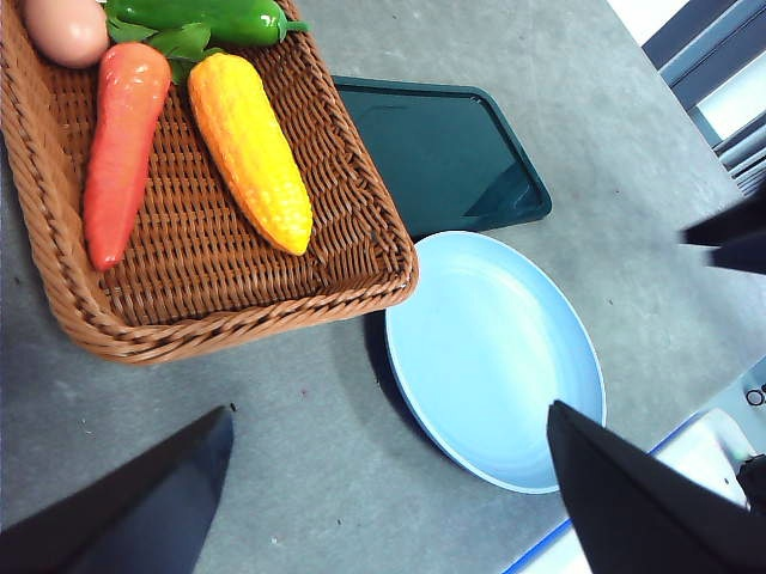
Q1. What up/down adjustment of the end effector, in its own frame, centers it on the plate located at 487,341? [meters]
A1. 0.120 down

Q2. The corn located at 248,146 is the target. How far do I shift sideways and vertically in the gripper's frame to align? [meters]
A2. 0.086 to the left and 0.036 up

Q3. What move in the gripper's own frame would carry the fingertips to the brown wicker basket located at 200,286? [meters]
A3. 0.112 to the left, 0.039 down and 0.190 forward

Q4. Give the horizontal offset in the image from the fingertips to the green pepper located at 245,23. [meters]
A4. 0.099 to the left

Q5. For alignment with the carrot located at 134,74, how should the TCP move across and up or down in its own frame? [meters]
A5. 0.146 to the left and 0.076 up

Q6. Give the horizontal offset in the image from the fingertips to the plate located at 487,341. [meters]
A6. 0.075 to the right

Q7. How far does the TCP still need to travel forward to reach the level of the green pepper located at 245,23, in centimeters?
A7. 30.0

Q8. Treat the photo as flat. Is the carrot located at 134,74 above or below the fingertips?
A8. above

